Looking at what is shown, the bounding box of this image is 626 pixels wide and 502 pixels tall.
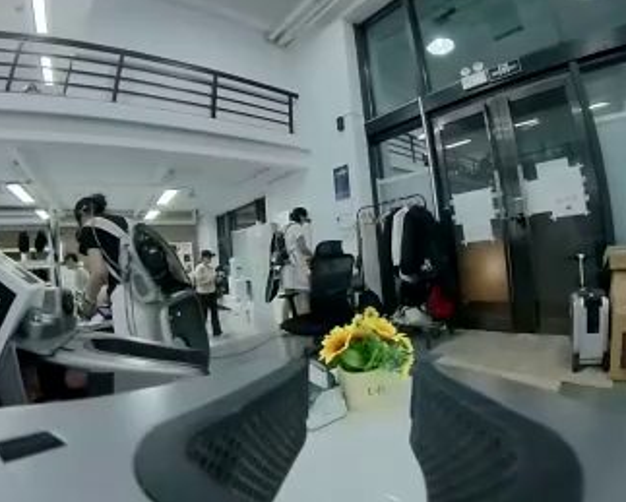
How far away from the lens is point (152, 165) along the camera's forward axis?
3.841m

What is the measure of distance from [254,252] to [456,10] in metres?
4.717

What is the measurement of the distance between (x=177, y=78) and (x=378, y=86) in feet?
9.170

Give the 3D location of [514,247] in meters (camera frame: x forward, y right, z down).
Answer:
(2.436, 1.944, -0.001)

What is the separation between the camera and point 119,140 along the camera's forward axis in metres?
2.918

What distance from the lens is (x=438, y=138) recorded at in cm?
300.0

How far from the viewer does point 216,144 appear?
3613mm

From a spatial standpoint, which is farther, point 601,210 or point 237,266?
point 237,266

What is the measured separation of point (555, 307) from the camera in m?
2.164

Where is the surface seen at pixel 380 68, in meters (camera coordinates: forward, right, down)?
(3.687, 0.924, -2.648)

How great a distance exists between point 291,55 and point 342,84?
1686 mm

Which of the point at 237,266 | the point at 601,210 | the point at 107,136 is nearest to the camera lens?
the point at 601,210

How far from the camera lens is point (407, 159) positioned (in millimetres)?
3399

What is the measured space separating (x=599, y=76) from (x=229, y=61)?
4706mm

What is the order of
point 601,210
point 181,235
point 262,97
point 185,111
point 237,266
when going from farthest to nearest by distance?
point 181,235
point 237,266
point 262,97
point 185,111
point 601,210

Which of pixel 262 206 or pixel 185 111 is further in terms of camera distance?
pixel 262 206

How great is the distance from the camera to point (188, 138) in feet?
11.172

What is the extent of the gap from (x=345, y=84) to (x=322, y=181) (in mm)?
1435

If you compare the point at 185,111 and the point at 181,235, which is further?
the point at 181,235

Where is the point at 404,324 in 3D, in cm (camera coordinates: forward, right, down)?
(311.4, 98.7, 83.3)

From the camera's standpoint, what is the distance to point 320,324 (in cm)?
261.5

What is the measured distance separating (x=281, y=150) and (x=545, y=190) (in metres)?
3.466

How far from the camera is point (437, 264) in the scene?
264.2 cm
